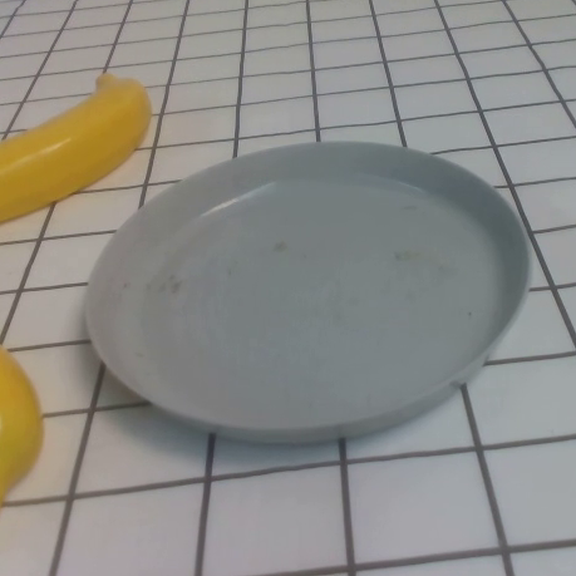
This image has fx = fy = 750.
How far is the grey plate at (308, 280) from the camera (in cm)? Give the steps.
True size ≈ 18.0 cm
Edge pixels: (87, 293), (525, 293)
Size in pixels = 525 − 87 = 438 px
Depth = focal length × true size / size in pixels = 750 × 18.0 / 438 = 30.8 cm
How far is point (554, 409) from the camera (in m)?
0.277
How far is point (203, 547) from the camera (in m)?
0.246
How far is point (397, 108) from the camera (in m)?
0.449
